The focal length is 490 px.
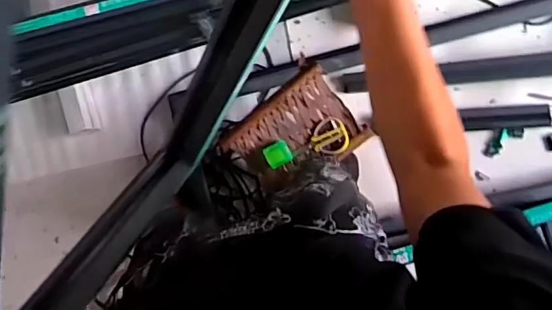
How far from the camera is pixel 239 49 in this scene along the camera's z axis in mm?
658

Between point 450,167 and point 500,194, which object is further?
point 500,194

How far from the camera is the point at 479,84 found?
1.46 metres

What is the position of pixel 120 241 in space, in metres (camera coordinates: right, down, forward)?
(-0.235, 0.129, 0.733)

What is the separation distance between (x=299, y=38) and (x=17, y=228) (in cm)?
104.2

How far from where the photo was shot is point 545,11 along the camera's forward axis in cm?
141.6

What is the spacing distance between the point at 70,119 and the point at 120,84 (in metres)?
0.19

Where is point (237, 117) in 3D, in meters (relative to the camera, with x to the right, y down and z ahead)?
(-0.121, -0.117, 1.511)

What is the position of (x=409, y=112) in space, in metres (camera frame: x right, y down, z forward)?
(0.133, -0.042, 0.487)

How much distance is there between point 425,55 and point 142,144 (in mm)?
1235

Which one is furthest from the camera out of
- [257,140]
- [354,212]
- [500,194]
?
[500,194]

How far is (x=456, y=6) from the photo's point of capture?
56.77 inches

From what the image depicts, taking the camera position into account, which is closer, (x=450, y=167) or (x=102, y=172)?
(x=450, y=167)

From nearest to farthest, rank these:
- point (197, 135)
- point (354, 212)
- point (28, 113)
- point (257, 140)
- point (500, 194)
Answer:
1. point (354, 212)
2. point (197, 135)
3. point (257, 140)
4. point (500, 194)
5. point (28, 113)

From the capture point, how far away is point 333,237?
57.2cm

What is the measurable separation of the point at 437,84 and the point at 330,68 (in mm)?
747

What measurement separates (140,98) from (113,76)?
4.26 inches

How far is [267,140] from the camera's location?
50.02 inches

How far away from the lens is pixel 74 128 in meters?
1.55

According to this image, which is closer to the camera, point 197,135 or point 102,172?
point 197,135

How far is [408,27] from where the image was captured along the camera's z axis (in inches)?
19.45

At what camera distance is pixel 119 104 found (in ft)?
5.20

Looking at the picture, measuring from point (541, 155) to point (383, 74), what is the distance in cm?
113.3
